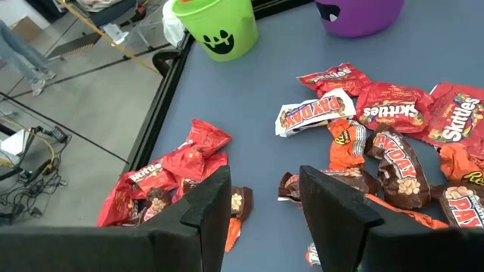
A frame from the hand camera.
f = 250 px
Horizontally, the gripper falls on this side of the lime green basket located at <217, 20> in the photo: right
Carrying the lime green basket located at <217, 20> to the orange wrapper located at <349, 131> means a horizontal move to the right in the frame.
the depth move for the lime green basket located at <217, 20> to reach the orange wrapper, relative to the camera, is closer
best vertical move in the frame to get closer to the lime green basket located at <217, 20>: up
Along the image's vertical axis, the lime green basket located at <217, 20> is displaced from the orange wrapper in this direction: up.
